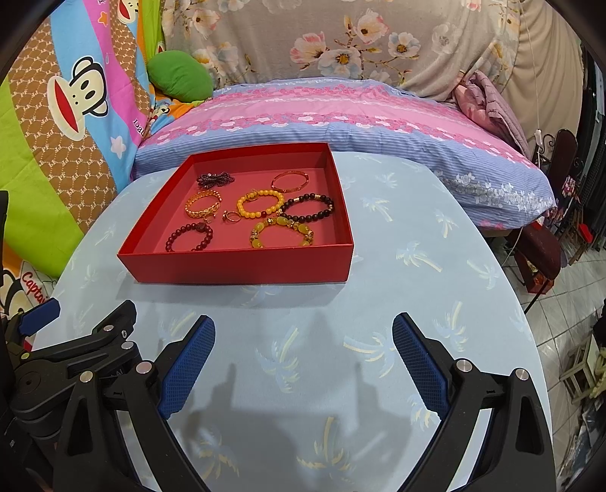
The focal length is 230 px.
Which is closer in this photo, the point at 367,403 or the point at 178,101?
the point at 367,403

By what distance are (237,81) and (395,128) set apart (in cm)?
94.8

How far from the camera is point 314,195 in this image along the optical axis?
0.312 metres

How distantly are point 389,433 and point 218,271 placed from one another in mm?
203

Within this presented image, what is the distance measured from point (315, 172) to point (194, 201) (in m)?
0.200

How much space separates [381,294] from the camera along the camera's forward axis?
214 millimetres

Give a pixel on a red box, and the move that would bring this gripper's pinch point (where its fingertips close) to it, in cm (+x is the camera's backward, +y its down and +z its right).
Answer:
[238, 262], offset (-6.9, -3.0, -5.8)

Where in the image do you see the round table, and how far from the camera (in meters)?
(435, 265), 0.233 meters

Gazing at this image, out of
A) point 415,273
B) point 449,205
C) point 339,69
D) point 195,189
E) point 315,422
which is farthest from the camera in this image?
point 339,69

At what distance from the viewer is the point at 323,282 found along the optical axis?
0.224 meters

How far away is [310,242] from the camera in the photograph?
0.836 ft

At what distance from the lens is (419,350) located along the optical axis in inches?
3.12

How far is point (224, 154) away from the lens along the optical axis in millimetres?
356

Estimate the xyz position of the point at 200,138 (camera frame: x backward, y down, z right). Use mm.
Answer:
(-451, -264, -234)

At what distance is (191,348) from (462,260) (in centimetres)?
28.4

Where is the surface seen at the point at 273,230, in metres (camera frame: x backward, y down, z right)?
(-0.277, -0.029, -0.036)

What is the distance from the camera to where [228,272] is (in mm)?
210

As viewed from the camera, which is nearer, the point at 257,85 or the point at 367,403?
the point at 367,403

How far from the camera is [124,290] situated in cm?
22.2

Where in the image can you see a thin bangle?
[289, 180]
